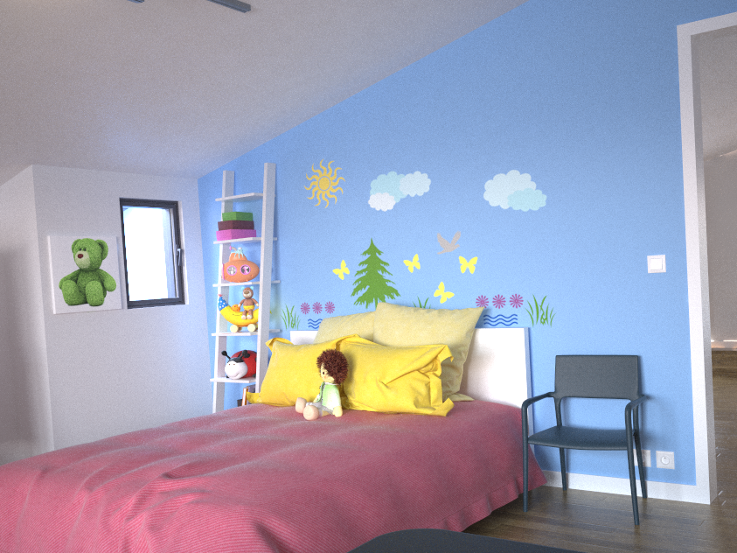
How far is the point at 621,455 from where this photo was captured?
3.67 metres

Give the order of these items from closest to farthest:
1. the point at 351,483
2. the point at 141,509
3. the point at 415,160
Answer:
the point at 141,509 → the point at 351,483 → the point at 415,160

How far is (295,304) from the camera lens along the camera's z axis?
4.82m

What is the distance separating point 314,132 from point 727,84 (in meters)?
3.68

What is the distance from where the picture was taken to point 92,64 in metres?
3.39

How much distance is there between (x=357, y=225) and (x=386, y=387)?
50.4 inches

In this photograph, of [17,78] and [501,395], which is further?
[501,395]

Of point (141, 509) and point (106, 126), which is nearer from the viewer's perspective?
point (141, 509)

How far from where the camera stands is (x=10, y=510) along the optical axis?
2.84 meters

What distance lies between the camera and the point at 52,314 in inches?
171

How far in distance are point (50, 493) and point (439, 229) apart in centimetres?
235

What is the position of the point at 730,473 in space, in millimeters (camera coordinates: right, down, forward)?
(1839, 1002, 3904)

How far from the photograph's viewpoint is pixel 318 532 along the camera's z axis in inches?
95.0

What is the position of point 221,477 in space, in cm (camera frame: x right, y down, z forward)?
(-49, 67, 257)

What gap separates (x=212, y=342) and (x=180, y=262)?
0.59 metres

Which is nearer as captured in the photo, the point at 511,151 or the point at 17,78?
the point at 17,78

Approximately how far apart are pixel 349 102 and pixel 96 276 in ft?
5.92

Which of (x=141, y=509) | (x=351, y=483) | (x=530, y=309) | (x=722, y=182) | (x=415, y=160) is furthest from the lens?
(x=722, y=182)

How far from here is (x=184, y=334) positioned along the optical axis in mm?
5118

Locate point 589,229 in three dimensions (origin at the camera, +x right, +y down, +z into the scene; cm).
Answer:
(106, -22, 373)

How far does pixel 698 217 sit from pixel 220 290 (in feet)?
9.30

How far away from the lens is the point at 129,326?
15.7ft

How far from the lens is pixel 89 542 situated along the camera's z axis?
2.50m
